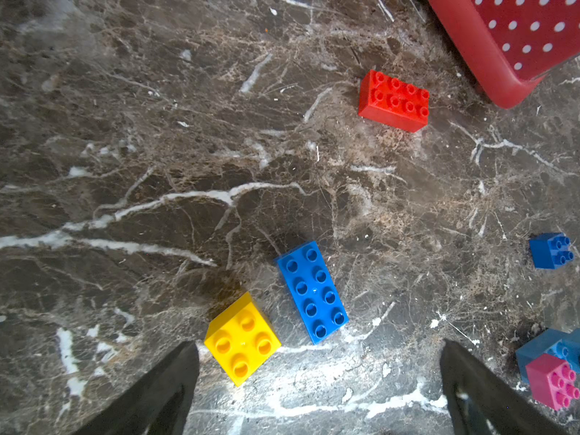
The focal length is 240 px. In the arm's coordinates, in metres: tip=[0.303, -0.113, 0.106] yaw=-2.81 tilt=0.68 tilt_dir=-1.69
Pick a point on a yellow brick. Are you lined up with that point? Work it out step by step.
Yellow brick: pixel (240, 342)
Going straight down, the gripper lands at: (277, 305)
Offset right in the image ≈ -0.028 m
Offset up in the image ≈ -0.010 m
Image right, in the arm's axes = (cos(yaw), sin(yaw)) = (cos(-2.81), sin(-2.81)) = (-0.946, -0.326)
Image up, in the arm's axes = (-sin(yaw), cos(yaw)) = (0.326, -0.946)
Move = offset right * image right + offset up * image up = -0.028 * (-0.946, -0.326) + (-0.010) * (0.326, -0.946) = (0.023, 0.019) m
Goal = tip + move = (0.303, -0.113) + (0.023, 0.019) = (0.326, -0.094) m
Length of the move = sqrt(0.023^2 + 0.019^2) = 0.030 m
Lined up (within 0.02 m)? 0.030 >= 0.02, so no
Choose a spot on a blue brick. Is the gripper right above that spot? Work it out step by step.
Blue brick: pixel (301, 265)
Going straight down, the gripper lands at: (277, 305)
Offset right in the image ≈ 0.013 m
Offset up in the image ≈ 0.029 m
Image right, in the arm's axes = (cos(yaw), sin(yaw)) = (cos(-2.81), sin(-2.81)) = (-0.946, -0.326)
Image up, in the arm's axes = (-sin(yaw), cos(yaw)) = (0.326, -0.946)
Move = offset right * image right + offset up * image up = 0.013 * (-0.946, -0.326) + 0.029 * (0.326, -0.946) = (-0.003, -0.032) m
Goal = tip + move = (0.303, -0.113) + (-0.003, -0.032) = (0.300, -0.145) m
Length of the move = sqrt((-0.003)^2 + (-0.032)^2) = 0.032 m
Lined up (within 0.02 m)? 0.032 >= 0.02, so no
